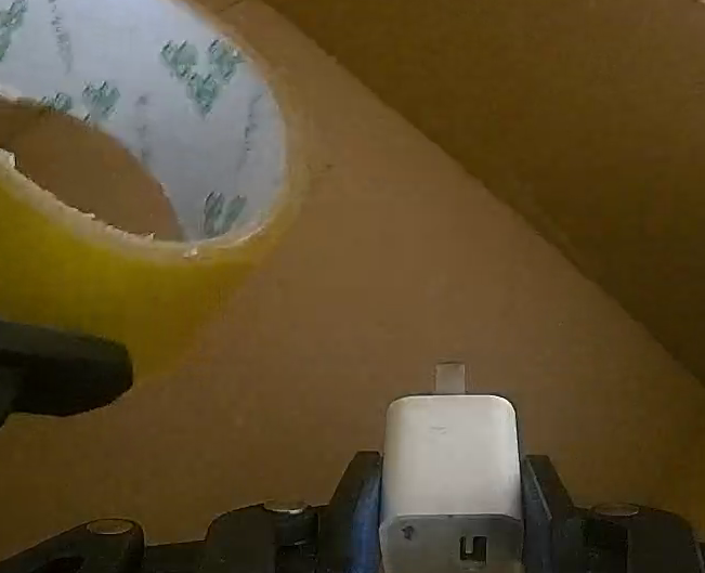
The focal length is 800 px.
What distance is the surface at (523,315) from the camera at? Use mm. Leave out the unit. 255
Is the camera more than 60 millimeters away from the surface at (28,299)? Answer yes or no. yes
what is distance between the surface at (28,299) and the surface at (9,405)
Use mm. Leave out the unit. 21
